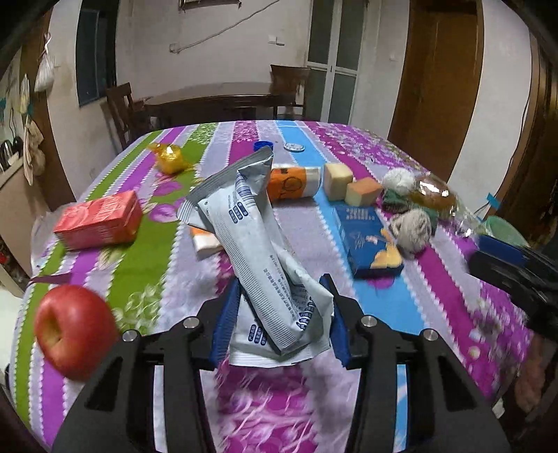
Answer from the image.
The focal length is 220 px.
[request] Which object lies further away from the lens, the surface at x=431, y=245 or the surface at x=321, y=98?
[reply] the surface at x=321, y=98
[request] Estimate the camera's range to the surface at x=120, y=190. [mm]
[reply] about 283 mm
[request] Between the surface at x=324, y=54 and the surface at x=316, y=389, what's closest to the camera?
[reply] the surface at x=316, y=389
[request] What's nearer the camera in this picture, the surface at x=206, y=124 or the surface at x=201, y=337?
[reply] the surface at x=201, y=337
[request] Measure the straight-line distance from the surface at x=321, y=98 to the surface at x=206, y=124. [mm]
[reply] about 2099 mm
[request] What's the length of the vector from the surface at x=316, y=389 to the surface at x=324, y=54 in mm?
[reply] about 2652 mm
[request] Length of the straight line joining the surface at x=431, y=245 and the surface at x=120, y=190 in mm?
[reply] about 479 mm
